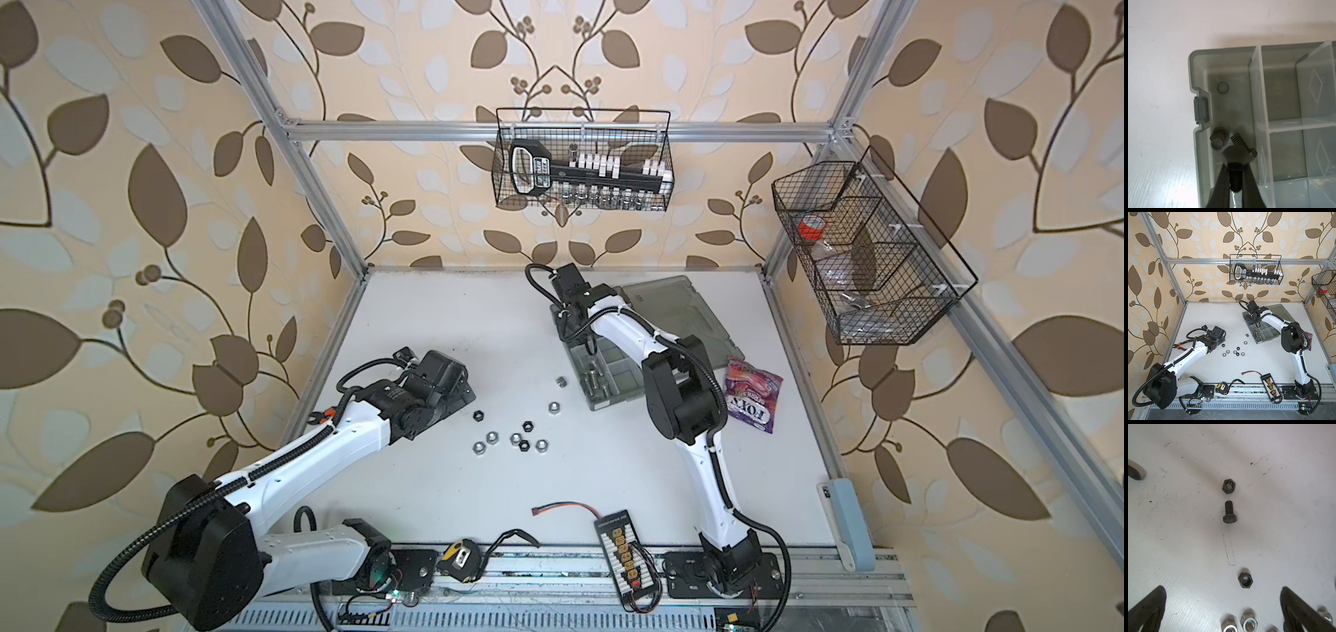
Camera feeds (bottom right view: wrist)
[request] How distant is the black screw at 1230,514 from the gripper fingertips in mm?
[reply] 118 mm
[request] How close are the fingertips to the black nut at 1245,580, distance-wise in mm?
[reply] 114 mm
